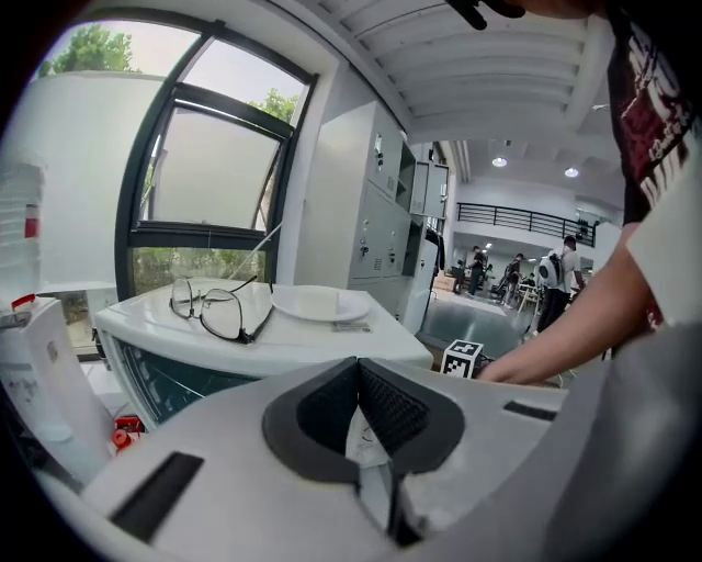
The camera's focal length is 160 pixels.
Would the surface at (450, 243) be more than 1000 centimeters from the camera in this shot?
no
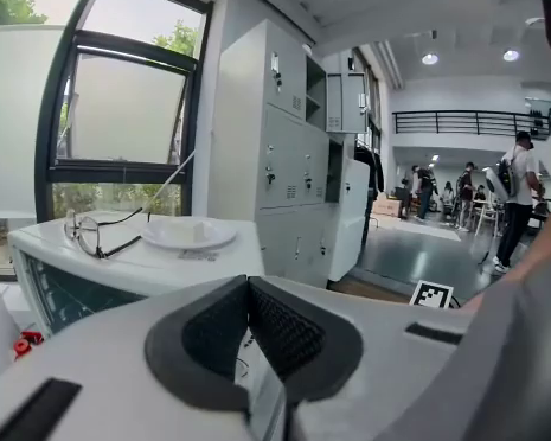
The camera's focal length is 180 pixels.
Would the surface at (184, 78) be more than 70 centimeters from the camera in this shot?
yes
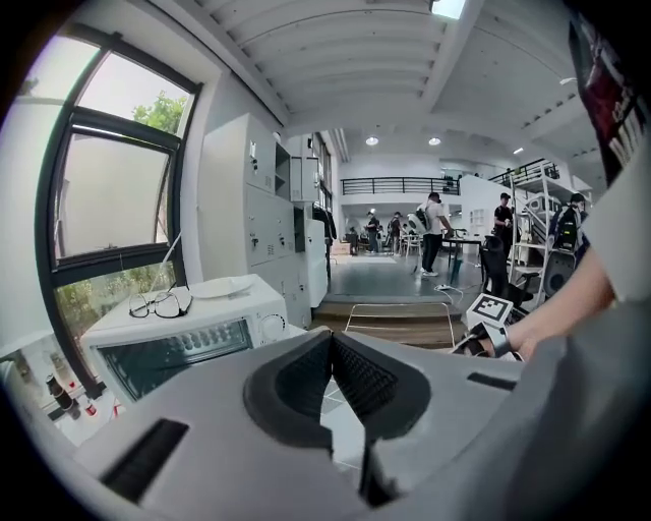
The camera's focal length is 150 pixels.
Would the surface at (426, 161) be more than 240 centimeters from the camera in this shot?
yes
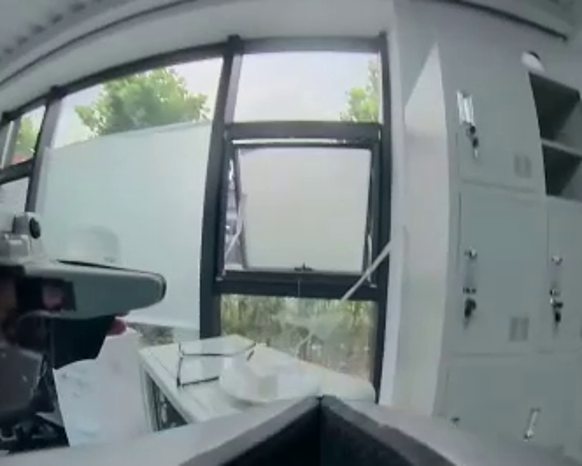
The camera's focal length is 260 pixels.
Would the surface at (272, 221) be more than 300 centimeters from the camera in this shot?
no
